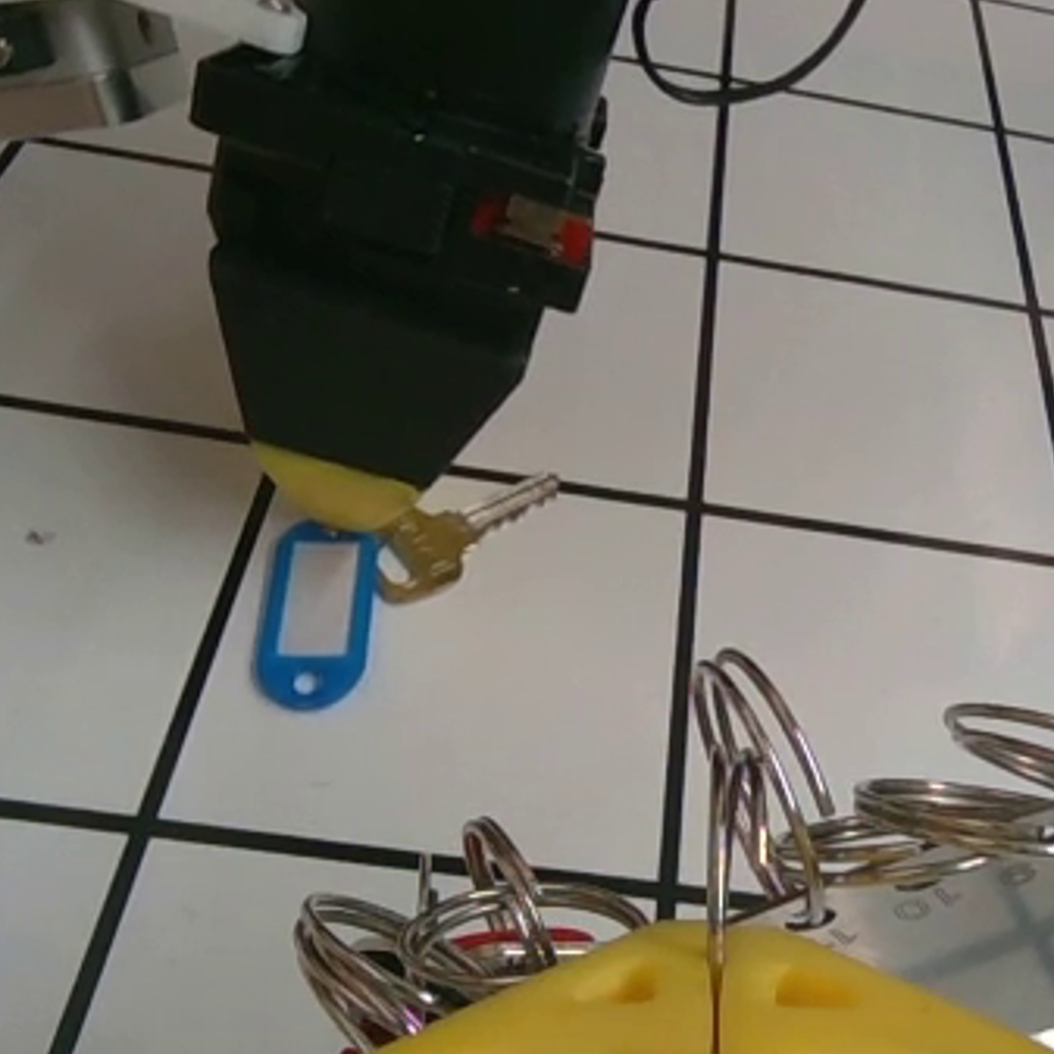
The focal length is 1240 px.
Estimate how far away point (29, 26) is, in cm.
20.7
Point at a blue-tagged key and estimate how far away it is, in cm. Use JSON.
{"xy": [308, 680], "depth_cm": 25.7}
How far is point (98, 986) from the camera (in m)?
0.21
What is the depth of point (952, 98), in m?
0.45
